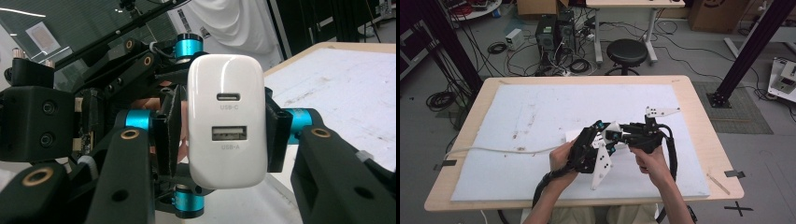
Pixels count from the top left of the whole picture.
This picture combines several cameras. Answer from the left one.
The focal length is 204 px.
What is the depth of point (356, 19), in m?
1.223
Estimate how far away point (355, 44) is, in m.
0.534
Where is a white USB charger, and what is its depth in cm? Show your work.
Position in the image: (227, 154)
Opposite edges: (226, 54), (228, 188)
Size in the image = √((228 − 226)² + (188 − 54)²) = 134 px
Physical size ≈ 5.7 cm
Distance from the camera = focal length × physical size / size in the image = 204 × 5.7 / 134 = 8.7 cm
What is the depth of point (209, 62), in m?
0.085
